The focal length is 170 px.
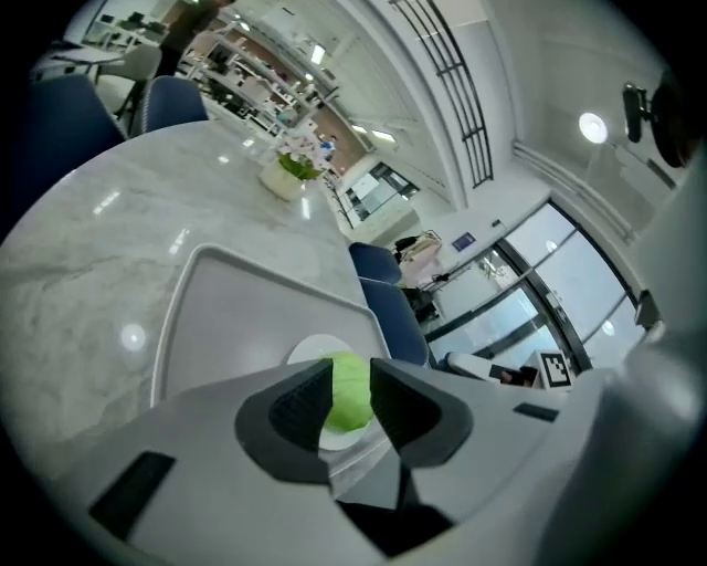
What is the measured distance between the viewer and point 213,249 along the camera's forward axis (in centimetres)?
17.3

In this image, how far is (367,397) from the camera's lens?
160 millimetres

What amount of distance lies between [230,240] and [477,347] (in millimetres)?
3640

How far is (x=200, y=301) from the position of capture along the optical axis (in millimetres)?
146

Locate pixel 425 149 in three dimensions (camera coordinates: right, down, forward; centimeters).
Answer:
(154.9, -277.5, 282.4)

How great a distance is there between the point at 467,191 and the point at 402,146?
2090 mm

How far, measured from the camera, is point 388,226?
401.3 cm

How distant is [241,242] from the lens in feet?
0.833

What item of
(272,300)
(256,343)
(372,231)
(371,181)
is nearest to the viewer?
(256,343)

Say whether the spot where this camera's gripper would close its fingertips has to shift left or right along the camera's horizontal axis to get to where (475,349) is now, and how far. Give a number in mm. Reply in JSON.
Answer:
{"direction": "right", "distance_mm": 2261}

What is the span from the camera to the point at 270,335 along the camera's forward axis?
7.79 inches

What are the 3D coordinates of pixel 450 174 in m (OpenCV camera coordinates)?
(1.919, -2.110, 2.682)

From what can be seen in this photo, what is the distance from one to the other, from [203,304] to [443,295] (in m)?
3.756

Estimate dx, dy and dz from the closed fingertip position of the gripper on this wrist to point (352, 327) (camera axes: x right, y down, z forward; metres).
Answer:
(-0.006, 0.043, 0.237)

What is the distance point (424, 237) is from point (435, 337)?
206.3cm

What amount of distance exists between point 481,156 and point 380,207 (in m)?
2.784

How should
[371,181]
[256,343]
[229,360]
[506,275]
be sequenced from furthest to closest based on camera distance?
[371,181] > [506,275] > [256,343] > [229,360]

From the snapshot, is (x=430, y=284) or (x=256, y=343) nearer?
(x=256, y=343)

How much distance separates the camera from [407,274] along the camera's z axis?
344.8cm

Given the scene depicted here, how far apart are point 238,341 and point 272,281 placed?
0.109 metres

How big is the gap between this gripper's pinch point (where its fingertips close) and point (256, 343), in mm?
140

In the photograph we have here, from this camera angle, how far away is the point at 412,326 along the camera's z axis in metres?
0.481

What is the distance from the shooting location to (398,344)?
445mm

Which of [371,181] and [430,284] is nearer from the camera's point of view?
[430,284]

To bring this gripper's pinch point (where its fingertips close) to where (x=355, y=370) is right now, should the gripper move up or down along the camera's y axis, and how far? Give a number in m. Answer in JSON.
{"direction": "down", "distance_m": 0.046}

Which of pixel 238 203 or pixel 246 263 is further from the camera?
pixel 238 203

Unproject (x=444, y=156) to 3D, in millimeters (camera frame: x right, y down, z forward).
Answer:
(1661, -2253, 2375)
